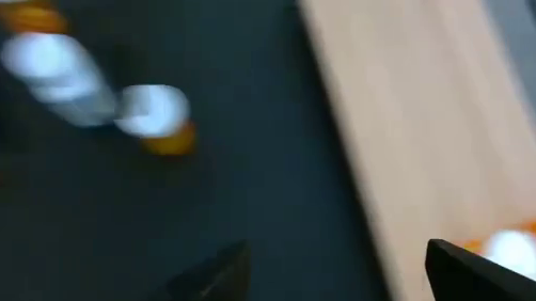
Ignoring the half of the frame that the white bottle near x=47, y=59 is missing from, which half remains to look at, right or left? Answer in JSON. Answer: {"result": "left"}
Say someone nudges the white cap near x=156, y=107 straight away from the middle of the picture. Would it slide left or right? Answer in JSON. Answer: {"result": "left"}
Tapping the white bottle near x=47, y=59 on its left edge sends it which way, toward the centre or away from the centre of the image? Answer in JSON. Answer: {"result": "toward the centre"}
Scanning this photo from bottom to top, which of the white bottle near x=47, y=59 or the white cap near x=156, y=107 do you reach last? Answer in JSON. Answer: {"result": "the white bottle"}
